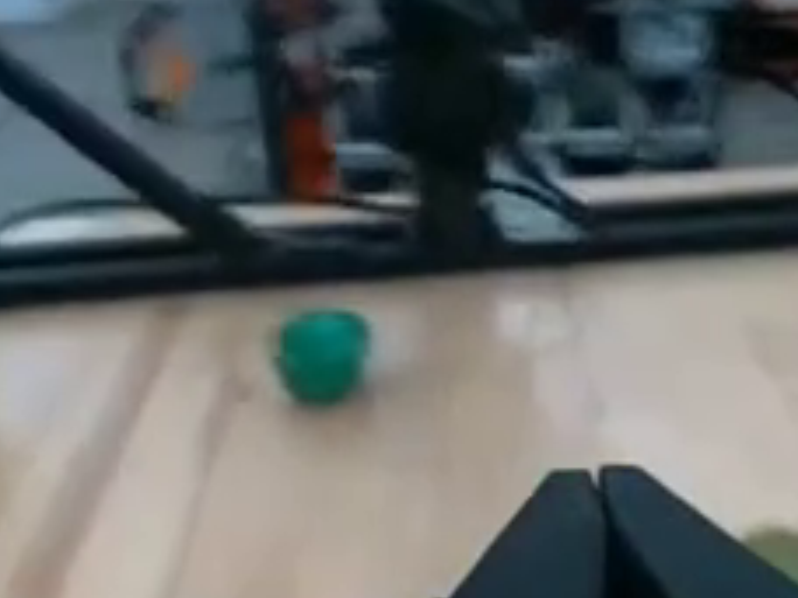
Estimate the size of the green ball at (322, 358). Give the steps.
True span ~ 5.0 cm
Endpoints: (322, 309), (322, 407)
Span in the image = 407 - 309 = 98 px
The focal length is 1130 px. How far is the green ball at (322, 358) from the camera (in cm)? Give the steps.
Depth = focal length * true span / span in the image = 1130 * 5.0 / 98 = 57.7 cm
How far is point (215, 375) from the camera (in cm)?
62.0
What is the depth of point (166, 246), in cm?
74.5
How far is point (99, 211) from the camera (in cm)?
83.0
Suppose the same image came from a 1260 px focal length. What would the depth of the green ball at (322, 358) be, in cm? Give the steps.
Depth = focal length * true span / span in the image = 1260 * 5.0 / 98 = 64.3 cm
